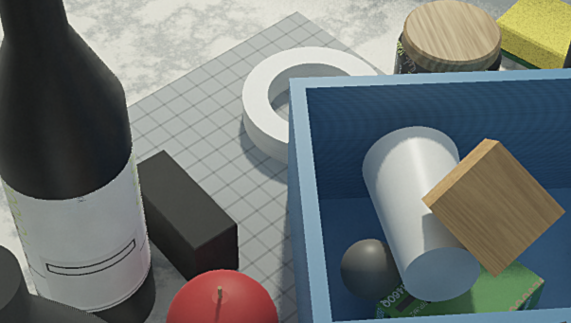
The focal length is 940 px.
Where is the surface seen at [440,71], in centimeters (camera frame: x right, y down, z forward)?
(11.2, -6.5, 67.2)

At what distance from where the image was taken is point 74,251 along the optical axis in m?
0.553

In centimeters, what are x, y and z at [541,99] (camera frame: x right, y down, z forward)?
(17.7, -4.3, 64.6)

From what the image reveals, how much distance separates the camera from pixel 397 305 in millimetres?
615

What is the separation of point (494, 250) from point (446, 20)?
0.229 m

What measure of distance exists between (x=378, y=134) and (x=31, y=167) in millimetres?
256

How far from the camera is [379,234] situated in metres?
0.689

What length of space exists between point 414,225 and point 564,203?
7.37 inches

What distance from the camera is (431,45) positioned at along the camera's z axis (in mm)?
675

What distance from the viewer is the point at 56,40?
469 millimetres

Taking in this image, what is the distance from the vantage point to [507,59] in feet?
2.703

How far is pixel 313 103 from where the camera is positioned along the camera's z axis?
2.081ft

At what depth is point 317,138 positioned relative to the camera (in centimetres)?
66.0

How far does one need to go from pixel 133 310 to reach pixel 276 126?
0.190 metres

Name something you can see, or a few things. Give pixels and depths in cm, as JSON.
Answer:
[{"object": "cup", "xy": [407, 218], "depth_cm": 58.6}, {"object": "box", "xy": [186, 219], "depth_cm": 63.5}, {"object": "ball", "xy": [369, 270], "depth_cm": 60.1}]
